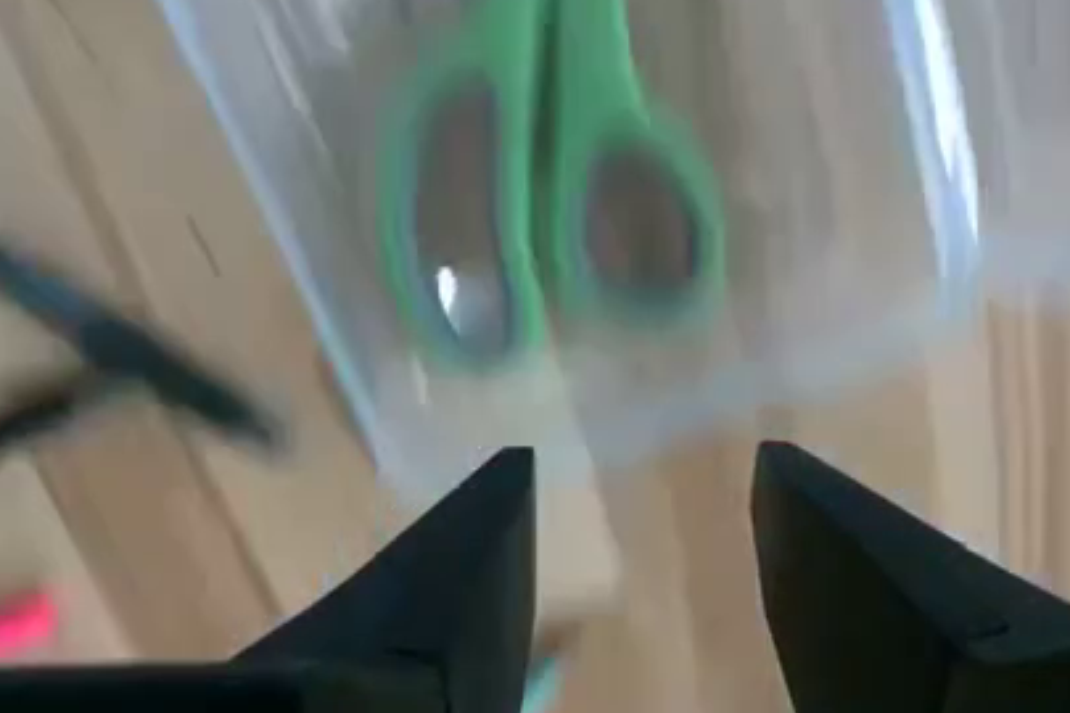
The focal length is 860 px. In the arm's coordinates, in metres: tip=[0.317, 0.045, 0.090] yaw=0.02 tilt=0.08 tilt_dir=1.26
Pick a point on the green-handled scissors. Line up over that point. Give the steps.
Green-handled scissors: at (550, 154)
Where the gripper would land: (597, 295)
Error right in the image ≈ -0.011 m
Error up in the image ≈ 0.033 m
Image right, in the arm's axes = (cos(yaw), sin(yaw)) = (cos(0.02), sin(0.02)) = (1.000, 0.020)
Image up, in the arm's axes = (-sin(yaw), cos(yaw)) = (-0.020, 1.000)
Move = error right · image right + error up · image up = -0.011 · (1.000, 0.020) + 0.033 · (-0.020, 1.000) = (-0.012, 0.033) m
Target = tip + move = (0.317, 0.045) + (-0.012, 0.033) = (0.305, 0.078) m
Distance to move = √((-0.012)² + 0.033²) = 0.035 m
Lined up before the move (within 0.02 m)? 0.035 ≥ 0.02, so no
